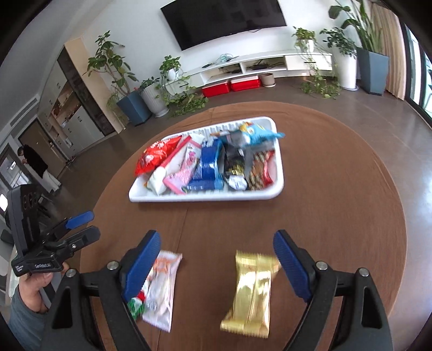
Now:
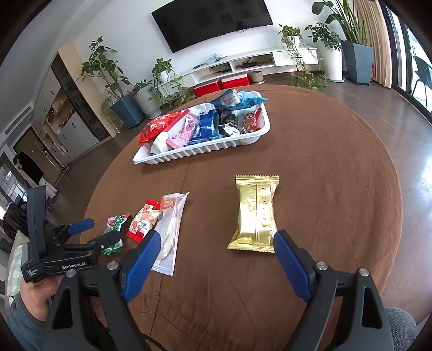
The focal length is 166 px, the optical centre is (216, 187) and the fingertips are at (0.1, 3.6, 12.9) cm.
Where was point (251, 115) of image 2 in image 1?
[262, 156]
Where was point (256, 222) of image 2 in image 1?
[251, 306]
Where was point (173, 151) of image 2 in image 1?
[170, 198]
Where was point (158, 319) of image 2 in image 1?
out of view
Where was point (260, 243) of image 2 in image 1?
[251, 325]
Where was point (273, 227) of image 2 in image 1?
[267, 314]
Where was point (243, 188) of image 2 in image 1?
[242, 269]
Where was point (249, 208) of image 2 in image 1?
[246, 291]
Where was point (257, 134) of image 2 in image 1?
[267, 194]
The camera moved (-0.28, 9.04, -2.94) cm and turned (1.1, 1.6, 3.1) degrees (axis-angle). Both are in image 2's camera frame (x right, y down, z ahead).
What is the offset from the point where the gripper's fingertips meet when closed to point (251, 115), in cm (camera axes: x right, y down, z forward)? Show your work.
In image 1: (262, 156)
Lens distortion: too large to triangulate
Estimated depth ≈ 29.1 cm
Right of the camera ≈ 6.6 cm
Down from the camera ≈ -13.7 cm
From the fingertips = (right, down, depth) - fingertips = (6.6, -13.7, 29.1) - (0.1, 3.6, 12.9) = (6.5, -17.3, 16.2) cm
Between the fingers? no
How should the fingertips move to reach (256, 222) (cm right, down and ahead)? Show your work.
In image 1: (251, 306)
Lens distortion: too large to triangulate
Estimated depth ≈ 16.3 cm
Right of the camera ≈ 4.1 cm
Down from the camera ≈ 3.6 cm
From the fingertips = (right, down, depth) - fingertips = (4.1, 3.6, 16.3) - (0.1, 3.6, 12.9) = (4.0, 0.0, 3.4) cm
Between the fingers? no
